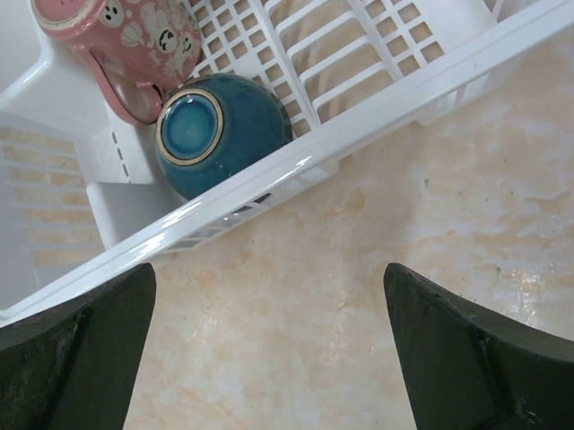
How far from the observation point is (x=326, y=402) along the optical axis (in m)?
0.323

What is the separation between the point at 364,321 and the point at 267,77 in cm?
22.9

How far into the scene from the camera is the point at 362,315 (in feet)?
1.044

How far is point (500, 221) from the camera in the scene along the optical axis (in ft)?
0.952

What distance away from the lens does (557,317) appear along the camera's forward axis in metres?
0.273

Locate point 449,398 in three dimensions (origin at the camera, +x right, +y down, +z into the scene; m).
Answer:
(0.040, 0.045, 0.094)

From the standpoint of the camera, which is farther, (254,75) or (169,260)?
(169,260)

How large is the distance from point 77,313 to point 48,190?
12.12 inches

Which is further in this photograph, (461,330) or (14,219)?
(14,219)

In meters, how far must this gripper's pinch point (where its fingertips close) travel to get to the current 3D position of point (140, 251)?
0.106

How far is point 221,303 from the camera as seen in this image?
0.363m

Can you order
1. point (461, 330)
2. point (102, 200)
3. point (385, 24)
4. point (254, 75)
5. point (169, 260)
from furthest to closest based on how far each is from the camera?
1. point (169, 260)
2. point (254, 75)
3. point (385, 24)
4. point (102, 200)
5. point (461, 330)

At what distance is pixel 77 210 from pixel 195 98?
176 mm

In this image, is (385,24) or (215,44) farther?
(215,44)

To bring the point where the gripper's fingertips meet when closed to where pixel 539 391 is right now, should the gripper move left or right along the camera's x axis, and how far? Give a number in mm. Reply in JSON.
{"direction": "right", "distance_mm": 47}

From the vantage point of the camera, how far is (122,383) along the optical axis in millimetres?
115

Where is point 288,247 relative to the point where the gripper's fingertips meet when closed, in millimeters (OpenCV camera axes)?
(8, 8, 196)

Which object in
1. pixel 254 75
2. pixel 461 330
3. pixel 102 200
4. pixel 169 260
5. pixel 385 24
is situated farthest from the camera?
pixel 169 260

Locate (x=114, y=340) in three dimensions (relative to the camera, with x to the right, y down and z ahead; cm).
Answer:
(-4.9, 3.6, 10.8)

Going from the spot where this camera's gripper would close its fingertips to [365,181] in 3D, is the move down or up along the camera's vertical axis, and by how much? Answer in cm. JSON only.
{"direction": "up", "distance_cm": 5.0}

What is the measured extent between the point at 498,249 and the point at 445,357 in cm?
22.6

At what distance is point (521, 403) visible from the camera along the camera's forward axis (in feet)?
0.220

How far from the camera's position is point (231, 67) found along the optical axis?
1.193 ft

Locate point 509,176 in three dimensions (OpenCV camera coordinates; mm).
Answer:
(166, -28, 290)

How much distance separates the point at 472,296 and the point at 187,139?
9.69 inches

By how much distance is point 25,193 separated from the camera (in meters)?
0.323

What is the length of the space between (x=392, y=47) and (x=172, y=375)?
1.180ft
